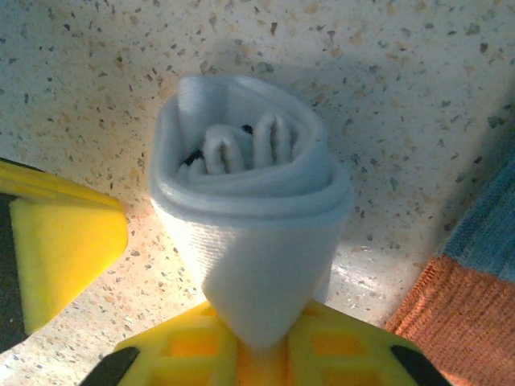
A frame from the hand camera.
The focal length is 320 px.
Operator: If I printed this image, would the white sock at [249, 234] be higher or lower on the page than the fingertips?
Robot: higher
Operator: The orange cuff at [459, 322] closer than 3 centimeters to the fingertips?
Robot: nope
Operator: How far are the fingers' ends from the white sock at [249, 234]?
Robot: roughly 0.038 meters
